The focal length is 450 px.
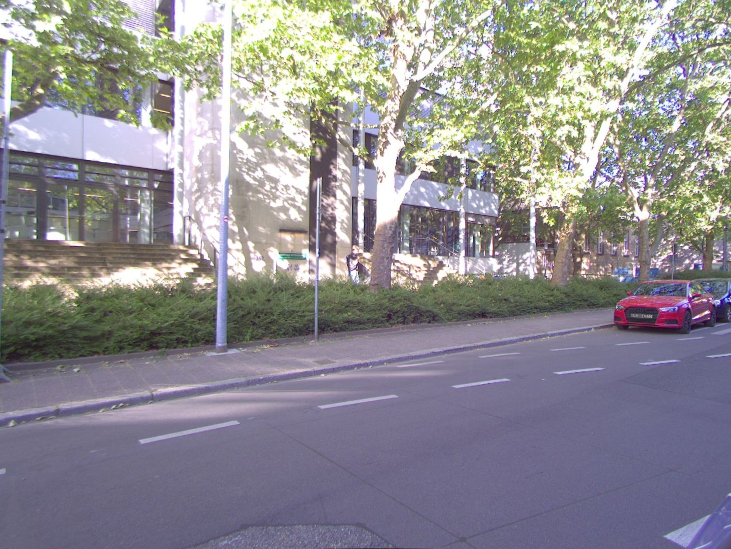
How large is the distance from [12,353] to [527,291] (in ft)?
44.5

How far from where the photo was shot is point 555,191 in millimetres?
14732

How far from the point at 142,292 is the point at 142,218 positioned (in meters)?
13.1

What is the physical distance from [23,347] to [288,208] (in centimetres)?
1206

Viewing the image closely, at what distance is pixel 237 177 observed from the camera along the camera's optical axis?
16735 millimetres

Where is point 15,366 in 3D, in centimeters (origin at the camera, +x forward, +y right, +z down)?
(646, -485, 122)

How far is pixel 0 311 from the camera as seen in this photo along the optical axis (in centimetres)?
603

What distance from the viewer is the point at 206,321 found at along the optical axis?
850 cm

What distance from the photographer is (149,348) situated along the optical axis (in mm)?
7661

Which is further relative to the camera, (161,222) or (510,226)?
(510,226)

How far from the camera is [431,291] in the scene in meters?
13.5

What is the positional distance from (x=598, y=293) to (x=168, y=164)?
18.7 m

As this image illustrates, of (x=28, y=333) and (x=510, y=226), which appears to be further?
(x=510, y=226)

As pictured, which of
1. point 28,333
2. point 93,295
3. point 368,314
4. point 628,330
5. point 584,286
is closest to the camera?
point 28,333

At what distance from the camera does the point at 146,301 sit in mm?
8626

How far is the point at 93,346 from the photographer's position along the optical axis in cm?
722

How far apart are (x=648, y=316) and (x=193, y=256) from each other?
1418 centimetres

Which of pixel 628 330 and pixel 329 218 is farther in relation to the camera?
pixel 329 218

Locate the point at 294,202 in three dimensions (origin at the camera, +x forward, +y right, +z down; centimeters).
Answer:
(1814, -283, -274)

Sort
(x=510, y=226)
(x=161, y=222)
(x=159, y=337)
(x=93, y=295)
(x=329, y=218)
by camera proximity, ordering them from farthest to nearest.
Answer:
1. (x=510, y=226)
2. (x=161, y=222)
3. (x=329, y=218)
4. (x=93, y=295)
5. (x=159, y=337)

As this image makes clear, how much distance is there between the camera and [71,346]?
6.99 m

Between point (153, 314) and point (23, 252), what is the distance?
7857 mm

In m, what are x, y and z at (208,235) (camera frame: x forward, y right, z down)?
(16.69, -5.72, -1.35)
